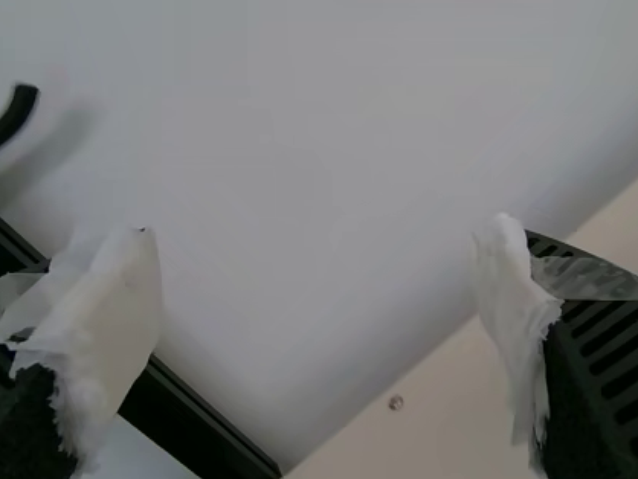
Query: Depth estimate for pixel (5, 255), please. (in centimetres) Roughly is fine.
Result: 43 centimetres
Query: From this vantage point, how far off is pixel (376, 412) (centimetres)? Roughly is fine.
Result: 52 centimetres
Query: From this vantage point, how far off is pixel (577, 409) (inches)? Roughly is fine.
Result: 3 inches
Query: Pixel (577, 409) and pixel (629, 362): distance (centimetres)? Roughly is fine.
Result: 1 centimetre
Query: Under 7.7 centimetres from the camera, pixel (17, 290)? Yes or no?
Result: No
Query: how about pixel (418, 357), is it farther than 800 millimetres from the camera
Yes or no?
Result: No
